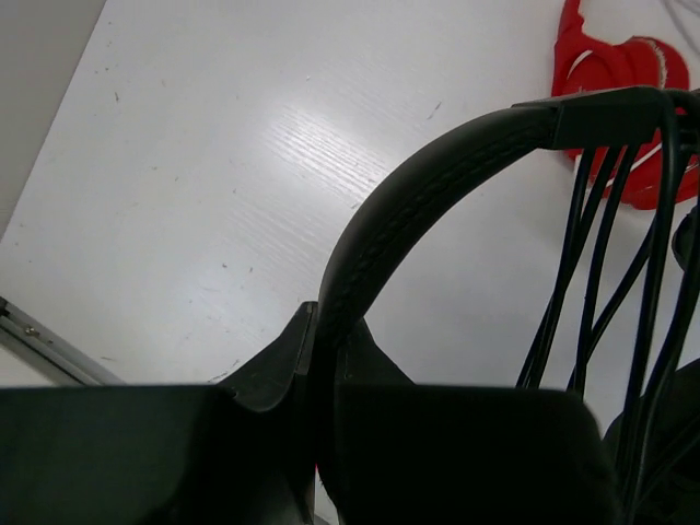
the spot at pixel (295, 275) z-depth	38.7 cm
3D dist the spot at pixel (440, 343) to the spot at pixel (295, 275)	14.1 cm
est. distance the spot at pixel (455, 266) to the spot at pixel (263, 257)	17.0 cm
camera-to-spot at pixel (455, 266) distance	36.5 cm
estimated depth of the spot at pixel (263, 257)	38.9 cm
